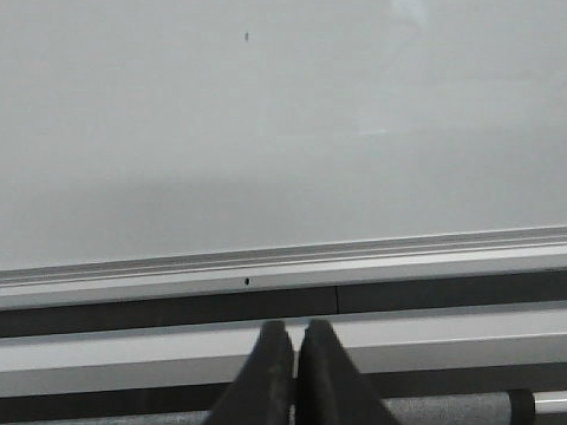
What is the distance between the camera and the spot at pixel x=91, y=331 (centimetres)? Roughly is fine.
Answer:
The camera is separated from the spot at pixel x=91, y=331 by 24 cm.
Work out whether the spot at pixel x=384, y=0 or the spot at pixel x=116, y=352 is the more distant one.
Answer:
Of the spot at pixel x=384, y=0 and the spot at pixel x=116, y=352, the camera is farther from the spot at pixel x=116, y=352.
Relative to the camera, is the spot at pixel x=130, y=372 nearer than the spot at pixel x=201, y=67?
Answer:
No
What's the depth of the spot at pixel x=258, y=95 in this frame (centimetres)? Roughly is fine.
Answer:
Relative to the camera, the spot at pixel x=258, y=95 sits at a depth of 18 cm.
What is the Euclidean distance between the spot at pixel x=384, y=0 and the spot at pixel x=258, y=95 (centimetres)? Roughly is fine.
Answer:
As the crow flies, the spot at pixel x=384, y=0 to the spot at pixel x=258, y=95 is 5 cm.
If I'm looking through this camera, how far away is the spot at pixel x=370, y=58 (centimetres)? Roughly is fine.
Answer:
The distance from the camera to the spot at pixel x=370, y=58 comes out to 17 cm.
